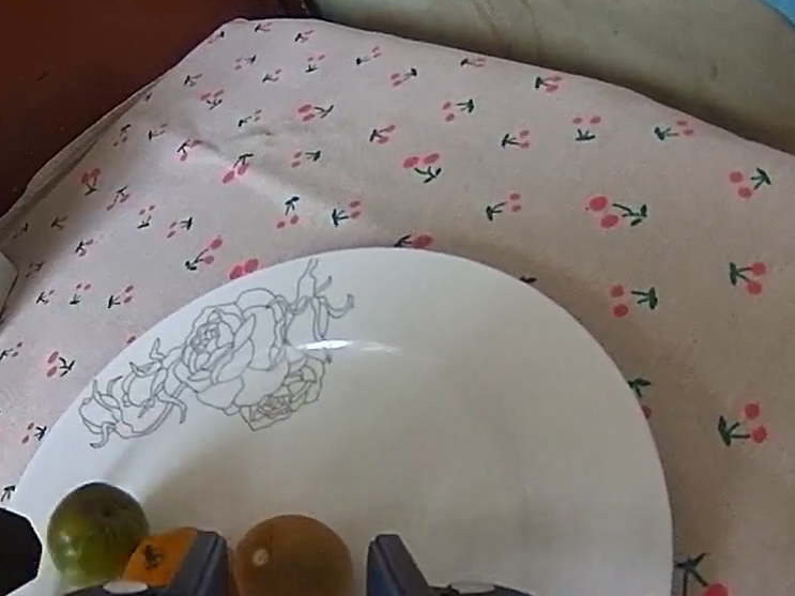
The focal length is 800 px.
Query: right or left: where does the white plate at [415, 396] have to go to get to the brown fruit at [290, 561]?
Result: left
Query: With the green fruit at [94, 532] as the goal, is the required motion of the white plate at [415, 396] to the left or to the right in the image?
Result: left
Query: Does the width of the green fruit at [94, 532] exceed 40 millimetres? (Y/N)
Result: N
